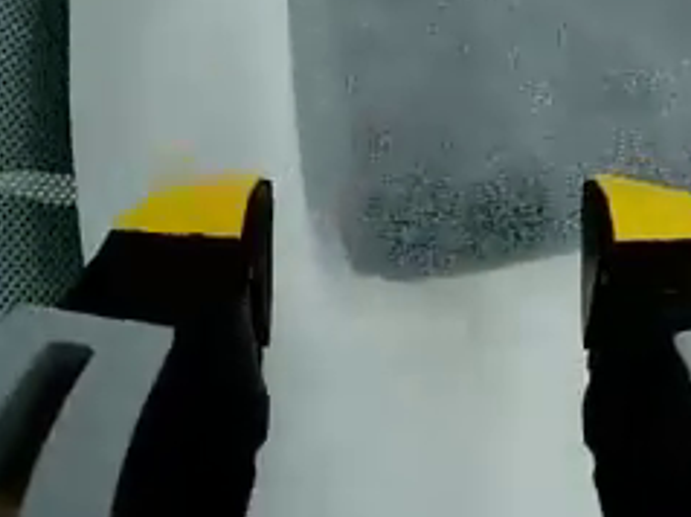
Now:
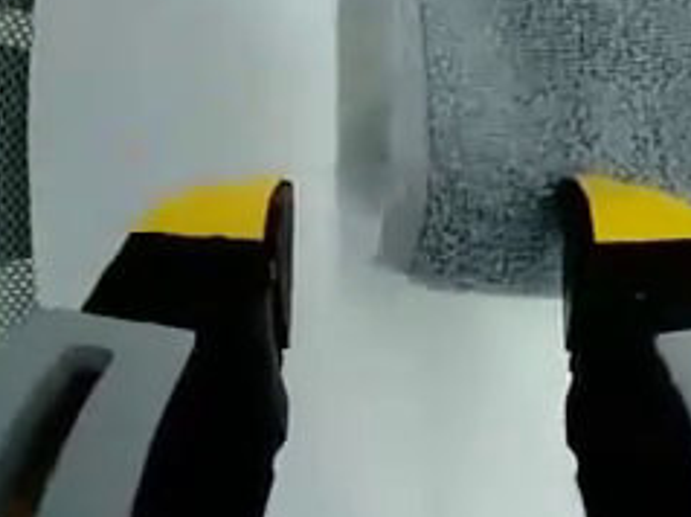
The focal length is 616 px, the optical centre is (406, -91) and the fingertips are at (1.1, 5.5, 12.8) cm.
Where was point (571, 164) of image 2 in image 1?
[493, 170]
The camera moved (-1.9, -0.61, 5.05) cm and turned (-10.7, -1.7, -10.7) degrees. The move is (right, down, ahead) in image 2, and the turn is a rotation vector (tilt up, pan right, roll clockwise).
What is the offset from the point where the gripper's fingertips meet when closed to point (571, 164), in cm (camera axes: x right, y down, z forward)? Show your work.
Match in image 1: (493, 170)
Lens distortion: too large to triangulate
Depth by eye ≈ 12.2 cm
Right of the camera ≈ 3.6 cm
Down from the camera ≈ 5.5 cm
From the fingertips = (right, down, depth) - fingertips = (3.6, 5.5, 12.2) - (1.1, 5.5, 12.8) = (2.5, 0.0, -0.6) cm
Between the fingers? maybe
